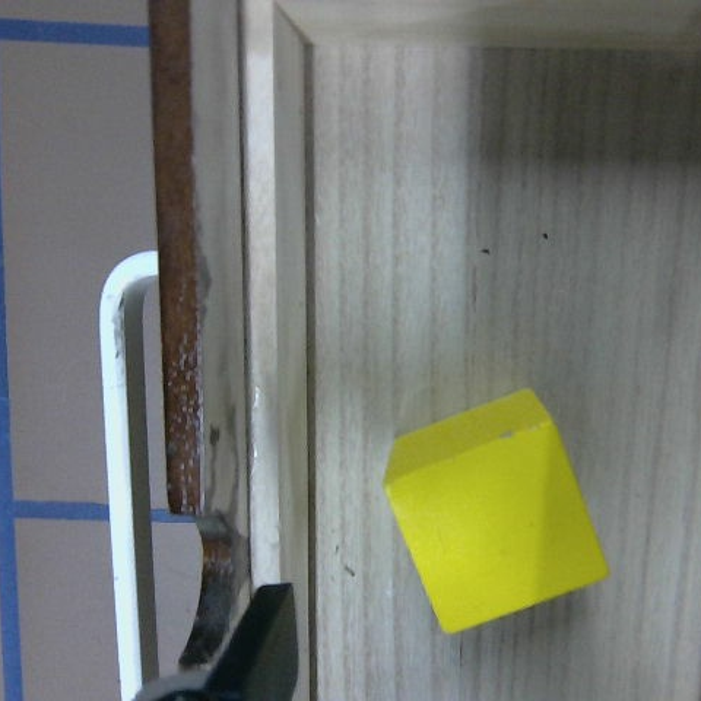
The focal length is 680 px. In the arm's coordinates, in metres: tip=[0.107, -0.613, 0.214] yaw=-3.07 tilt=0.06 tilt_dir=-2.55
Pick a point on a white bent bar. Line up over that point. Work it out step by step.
White bent bar: pixel (135, 276)
Where the gripper would land: (486, 554)
Gap right in the image: about -0.098 m
Gap up in the image: about 0.078 m
Image right, in the arm's axes = (cos(yaw), sin(yaw)) = (cos(-3.07), sin(-3.07)) = (-0.997, -0.072)
Image up, in the arm's axes = (-sin(yaw), cos(yaw)) = (0.072, -0.997)
Move = gap right * image right + gap up * image up = -0.098 * (-0.997, -0.072) + 0.078 * (0.072, -0.997) = (0.103, -0.071) m
Target = tip + move = (0.107, -0.613) + (0.103, -0.071) = (0.210, -0.684) m
Distance to move = sqrt(0.103^2 + (-0.071)^2) = 0.125 m
Lined up before moving (within 0.02 m)? 0.125 >= 0.02, so no
